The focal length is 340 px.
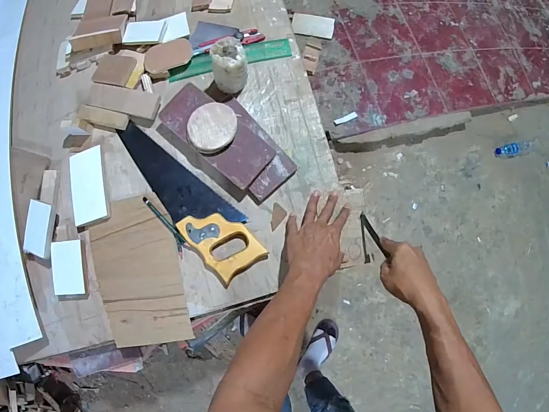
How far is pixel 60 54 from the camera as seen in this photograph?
62.2 centimetres

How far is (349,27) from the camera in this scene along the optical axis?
1314mm

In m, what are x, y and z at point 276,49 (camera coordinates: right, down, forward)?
(-0.007, -0.327, 0.655)

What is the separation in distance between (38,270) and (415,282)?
0.727 metres

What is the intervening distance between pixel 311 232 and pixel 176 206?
255 mm

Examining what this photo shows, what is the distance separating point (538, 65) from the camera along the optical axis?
52.00 inches

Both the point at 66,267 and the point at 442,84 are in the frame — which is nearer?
the point at 66,267

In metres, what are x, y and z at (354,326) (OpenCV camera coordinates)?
(0.318, 0.494, 1.285)

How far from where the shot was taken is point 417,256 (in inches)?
17.49

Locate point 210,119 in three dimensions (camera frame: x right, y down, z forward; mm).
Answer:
(-117, -153, 579)

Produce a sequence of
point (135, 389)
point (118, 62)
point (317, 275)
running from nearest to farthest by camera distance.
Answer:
point (317, 275), point (118, 62), point (135, 389)

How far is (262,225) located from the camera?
0.612 metres

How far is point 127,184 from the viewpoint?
24.03 inches

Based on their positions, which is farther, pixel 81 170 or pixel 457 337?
pixel 81 170

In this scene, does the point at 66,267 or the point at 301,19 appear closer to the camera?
the point at 66,267

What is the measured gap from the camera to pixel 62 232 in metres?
0.591

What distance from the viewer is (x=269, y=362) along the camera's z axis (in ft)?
1.062

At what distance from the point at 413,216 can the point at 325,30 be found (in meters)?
0.898

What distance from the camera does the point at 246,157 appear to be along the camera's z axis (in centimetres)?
59.0

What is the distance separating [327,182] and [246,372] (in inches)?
15.82

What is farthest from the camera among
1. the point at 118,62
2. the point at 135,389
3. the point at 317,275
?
the point at 135,389

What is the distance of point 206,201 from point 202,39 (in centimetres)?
34.8

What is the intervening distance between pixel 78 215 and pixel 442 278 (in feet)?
4.539
